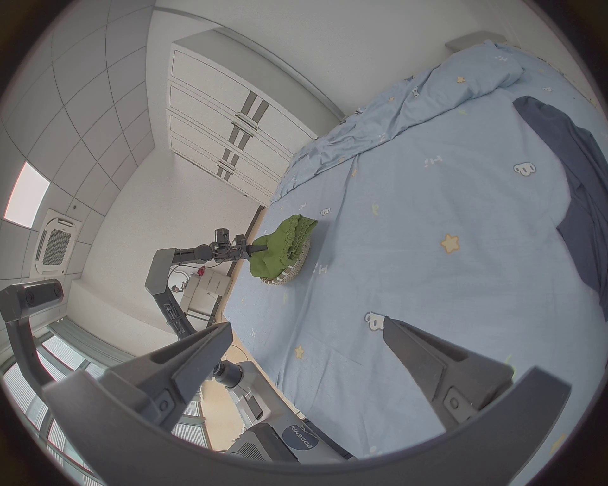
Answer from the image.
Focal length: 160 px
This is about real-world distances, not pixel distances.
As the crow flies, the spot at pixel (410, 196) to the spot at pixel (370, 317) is 30 centimeters.
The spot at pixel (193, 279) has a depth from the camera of 283 centimeters.
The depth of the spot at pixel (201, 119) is 125 centimeters.
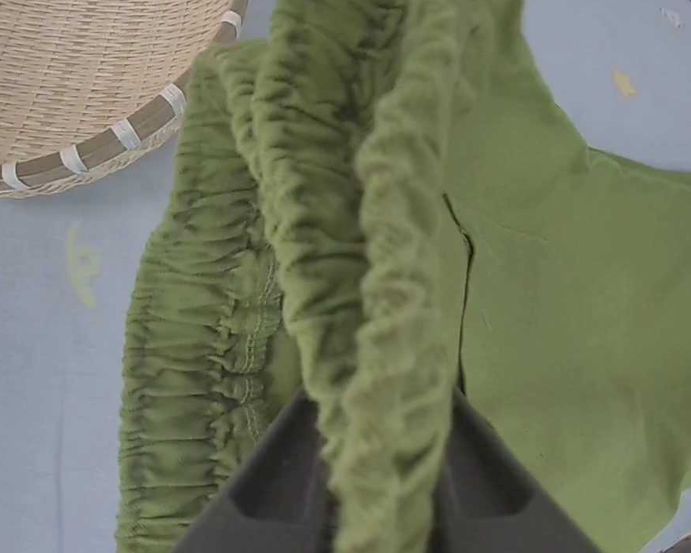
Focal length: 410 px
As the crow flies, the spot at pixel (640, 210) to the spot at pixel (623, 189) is 2 centimeters.
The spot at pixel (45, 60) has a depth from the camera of 24 centimeters.
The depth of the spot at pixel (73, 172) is 17 centimeters.
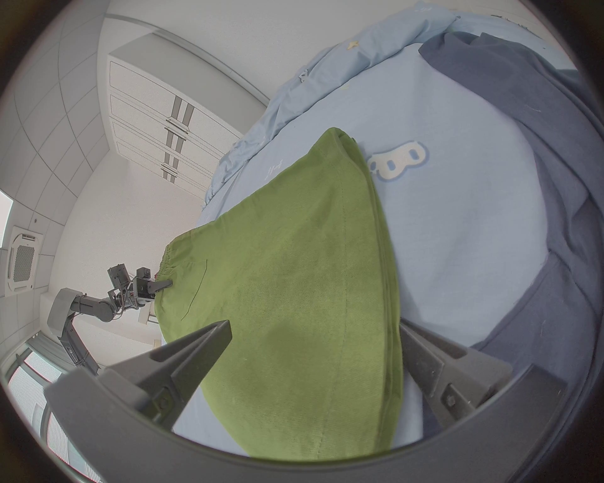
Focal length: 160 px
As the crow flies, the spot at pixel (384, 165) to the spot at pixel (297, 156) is 17 centimeters.
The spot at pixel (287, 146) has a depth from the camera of 30 centimeters.
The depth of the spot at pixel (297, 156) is 24 centimeters.
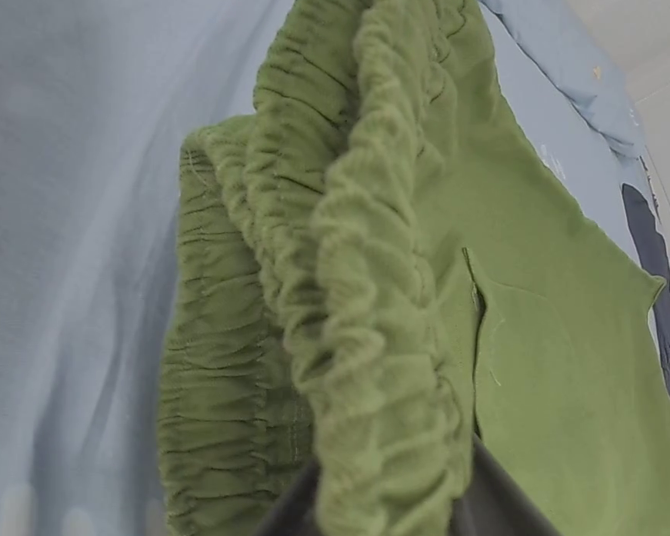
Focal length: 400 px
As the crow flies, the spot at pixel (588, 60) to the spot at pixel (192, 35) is 67 centimeters.
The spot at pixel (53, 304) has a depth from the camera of 8 centimeters.
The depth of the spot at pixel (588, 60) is 52 centimeters.
